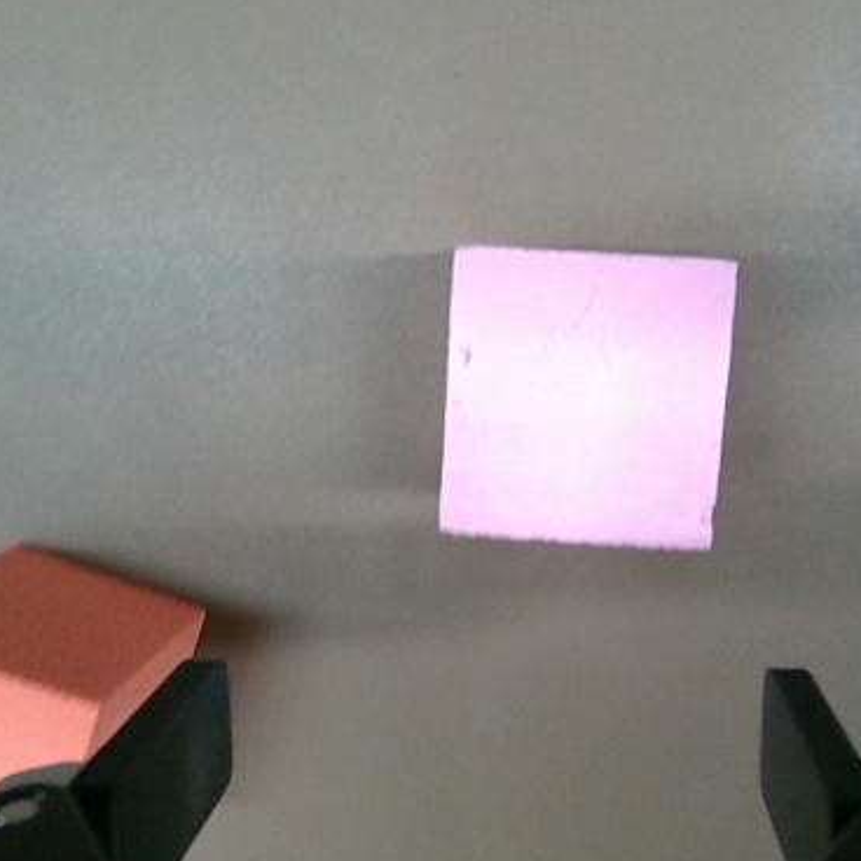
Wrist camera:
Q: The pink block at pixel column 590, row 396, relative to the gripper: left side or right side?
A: right
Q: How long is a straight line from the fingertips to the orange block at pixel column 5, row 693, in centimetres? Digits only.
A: 12.1
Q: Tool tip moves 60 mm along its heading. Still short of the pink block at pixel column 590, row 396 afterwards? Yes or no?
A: no
